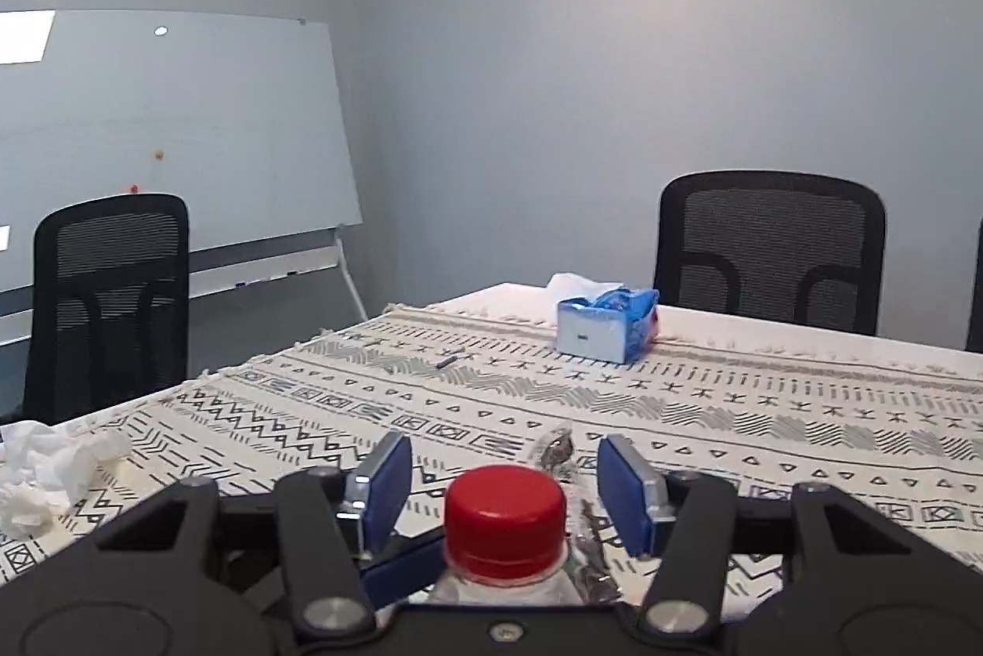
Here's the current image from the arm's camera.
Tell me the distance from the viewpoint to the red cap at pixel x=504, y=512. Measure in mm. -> 115
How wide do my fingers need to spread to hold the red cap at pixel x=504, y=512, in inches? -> 1
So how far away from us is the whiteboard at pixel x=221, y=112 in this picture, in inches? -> 74
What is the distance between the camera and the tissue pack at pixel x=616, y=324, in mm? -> 770
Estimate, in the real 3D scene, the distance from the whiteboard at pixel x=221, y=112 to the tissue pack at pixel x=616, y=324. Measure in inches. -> 70
